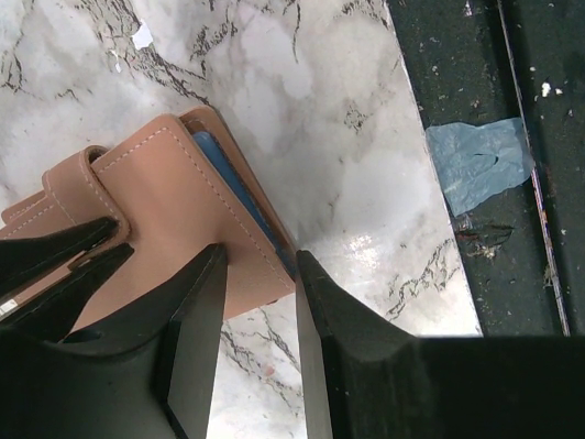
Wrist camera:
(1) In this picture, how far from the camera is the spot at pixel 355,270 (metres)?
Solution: 0.163 m
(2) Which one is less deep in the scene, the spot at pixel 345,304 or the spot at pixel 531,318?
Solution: the spot at pixel 345,304
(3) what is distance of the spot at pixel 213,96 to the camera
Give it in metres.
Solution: 0.138 m
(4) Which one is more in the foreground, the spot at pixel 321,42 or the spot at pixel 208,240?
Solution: the spot at pixel 321,42
